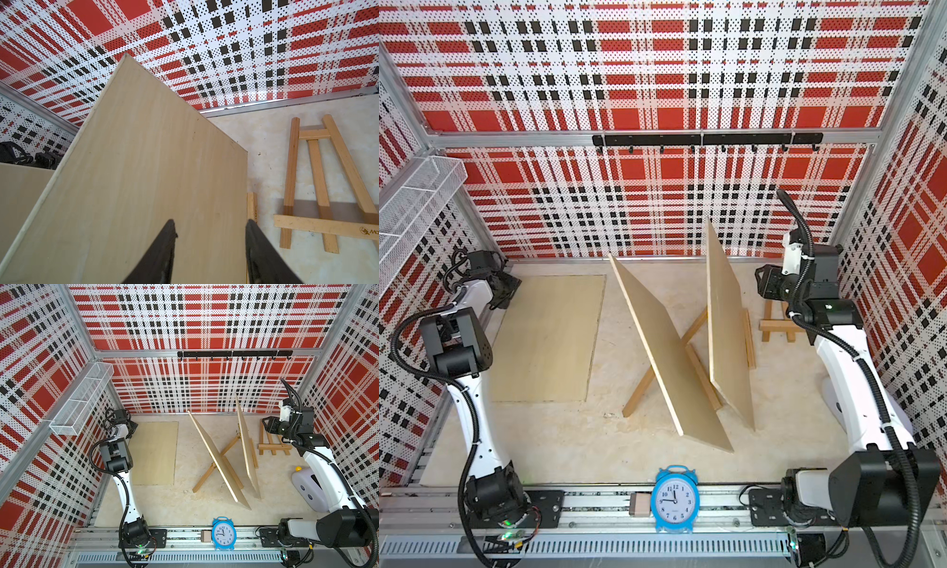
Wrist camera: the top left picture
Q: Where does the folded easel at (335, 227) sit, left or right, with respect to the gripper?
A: right
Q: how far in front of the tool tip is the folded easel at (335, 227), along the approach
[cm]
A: around 11.9 centimeters
